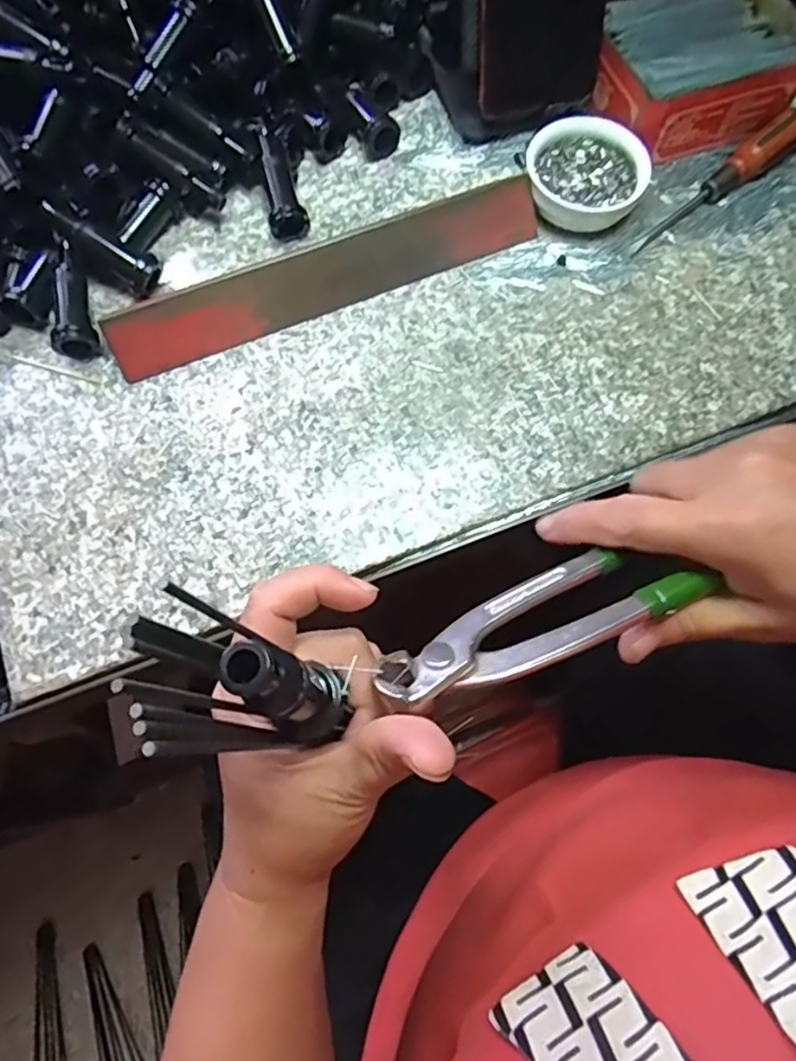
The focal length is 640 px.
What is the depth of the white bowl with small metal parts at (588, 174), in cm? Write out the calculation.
Opposite edges: (526, 172), (652, 172)
Physical size ~ 7.8 cm
Apparent size = 652 - 526 = 126 px
Distance from the camera = focal length * physical size / apparent size = 640 * 7.8 / 126 = 39.6 cm
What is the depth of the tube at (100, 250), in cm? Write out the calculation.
Opposite edges: (41, 210), (161, 272)
Physical size ~ 7.6 cm
Apparent size = sqrt((161 - 41)**2 + (272 - 210)**2) = 135 px
Distance from the camera = focal length * physical size / apparent size = 640 * 7.6 / 135 = 36.0 cm
